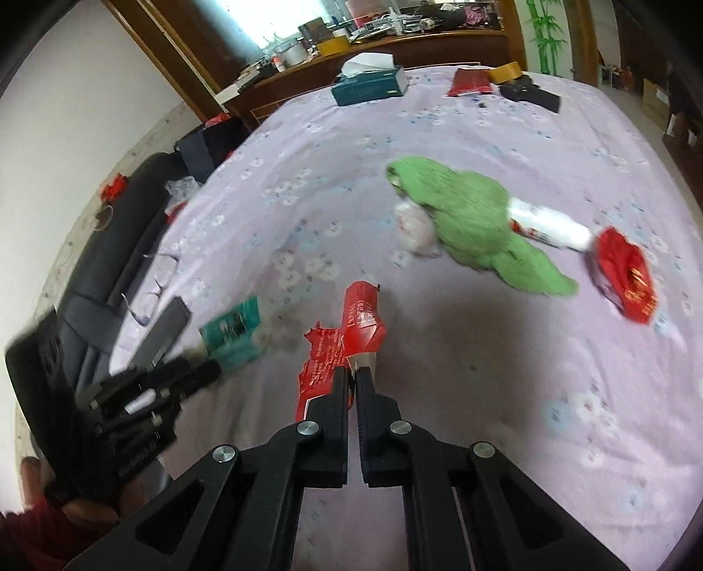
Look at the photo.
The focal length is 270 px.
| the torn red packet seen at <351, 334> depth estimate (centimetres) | 14.5 |
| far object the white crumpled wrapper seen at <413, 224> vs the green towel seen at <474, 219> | white crumpled wrapper |
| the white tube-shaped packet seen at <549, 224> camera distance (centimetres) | 16.2 |
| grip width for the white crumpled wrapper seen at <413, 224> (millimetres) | 29 |
